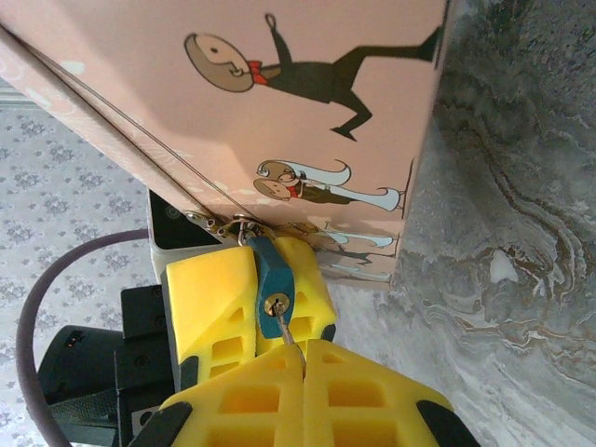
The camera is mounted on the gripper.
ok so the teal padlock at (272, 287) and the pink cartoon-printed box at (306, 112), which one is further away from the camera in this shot The teal padlock
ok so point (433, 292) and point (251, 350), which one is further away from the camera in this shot Point (433, 292)
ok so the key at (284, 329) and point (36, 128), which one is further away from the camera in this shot Point (36, 128)
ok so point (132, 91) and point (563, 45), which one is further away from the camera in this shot Point (563, 45)
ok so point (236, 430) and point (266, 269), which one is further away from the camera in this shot Point (266, 269)
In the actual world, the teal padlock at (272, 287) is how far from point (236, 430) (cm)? ~5.1 centimeters
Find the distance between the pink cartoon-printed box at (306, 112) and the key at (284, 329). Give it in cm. ~6.8 centimeters
